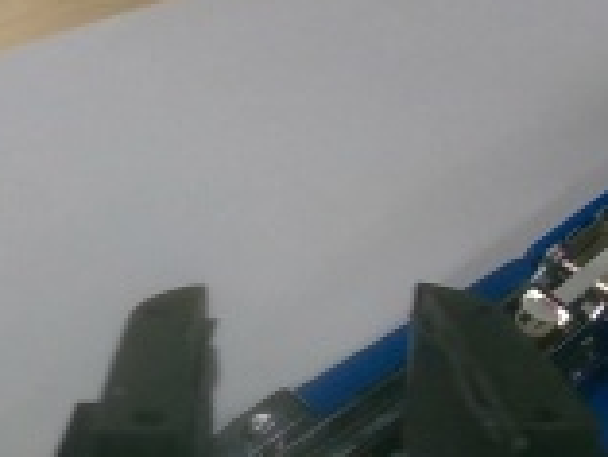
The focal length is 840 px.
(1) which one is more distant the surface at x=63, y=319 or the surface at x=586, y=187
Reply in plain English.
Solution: Of the surface at x=63, y=319 and the surface at x=586, y=187, the one sitting further away is the surface at x=586, y=187.
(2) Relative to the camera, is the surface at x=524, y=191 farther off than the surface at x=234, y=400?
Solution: yes
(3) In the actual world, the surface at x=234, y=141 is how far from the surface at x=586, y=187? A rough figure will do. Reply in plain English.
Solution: The estimated distance from the surface at x=586, y=187 to the surface at x=234, y=141 is 106 mm.
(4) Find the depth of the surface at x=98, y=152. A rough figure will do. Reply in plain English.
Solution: The surface at x=98, y=152 sits 246 mm from the camera.
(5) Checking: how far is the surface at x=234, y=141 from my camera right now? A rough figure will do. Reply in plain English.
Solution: From where the picture was taken, the surface at x=234, y=141 is about 258 mm away.
